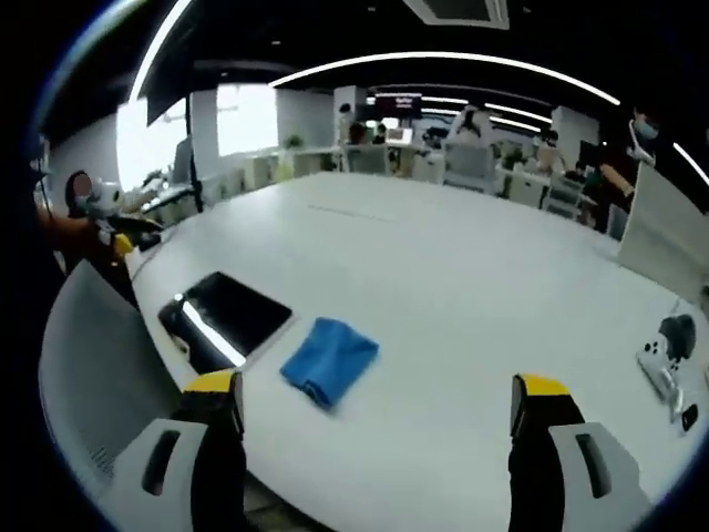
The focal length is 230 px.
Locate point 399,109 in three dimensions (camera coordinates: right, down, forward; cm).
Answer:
(46.3, -219.9, 259.6)

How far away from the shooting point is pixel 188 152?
0.758 m

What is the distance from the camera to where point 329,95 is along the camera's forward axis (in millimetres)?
5241

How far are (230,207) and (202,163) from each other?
419.4cm

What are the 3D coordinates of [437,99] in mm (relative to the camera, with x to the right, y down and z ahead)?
(1719, -4120, 4290)

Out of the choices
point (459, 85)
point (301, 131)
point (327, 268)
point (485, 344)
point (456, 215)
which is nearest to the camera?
point (485, 344)

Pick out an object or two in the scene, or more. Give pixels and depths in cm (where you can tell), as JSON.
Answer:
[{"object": "blue cleaning cloth", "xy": [329, 360], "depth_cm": 23.1}, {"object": "mirror", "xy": [225, 318]}, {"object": "small game controller", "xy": [663, 360]}, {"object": "white counter", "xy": [476, 288], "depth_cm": 35.4}]

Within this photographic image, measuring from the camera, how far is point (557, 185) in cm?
203.4

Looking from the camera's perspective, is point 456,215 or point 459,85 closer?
point 456,215

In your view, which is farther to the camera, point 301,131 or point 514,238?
point 301,131

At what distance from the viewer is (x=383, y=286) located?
361 millimetres

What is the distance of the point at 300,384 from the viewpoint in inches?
8.27

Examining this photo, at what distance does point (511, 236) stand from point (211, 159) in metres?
5.072

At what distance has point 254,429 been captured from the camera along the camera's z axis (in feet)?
0.537

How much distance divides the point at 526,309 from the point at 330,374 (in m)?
0.308

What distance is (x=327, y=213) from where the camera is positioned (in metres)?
0.658

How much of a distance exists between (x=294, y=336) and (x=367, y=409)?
12.9 centimetres

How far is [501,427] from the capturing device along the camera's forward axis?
16.1cm
